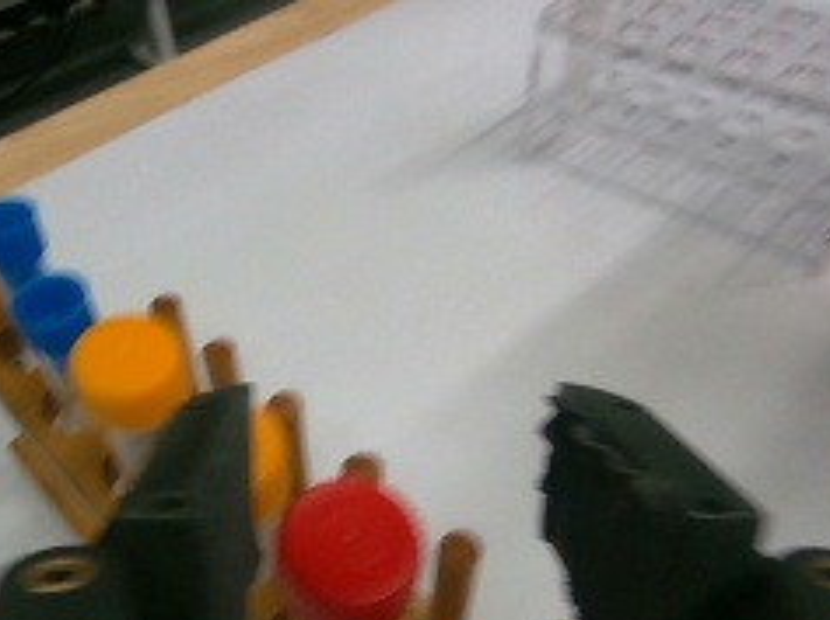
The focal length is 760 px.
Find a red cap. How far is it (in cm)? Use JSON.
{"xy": [351, 541], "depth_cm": 10.4}
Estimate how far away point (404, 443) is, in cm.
28.2
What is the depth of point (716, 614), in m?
0.074
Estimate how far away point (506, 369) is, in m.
0.302
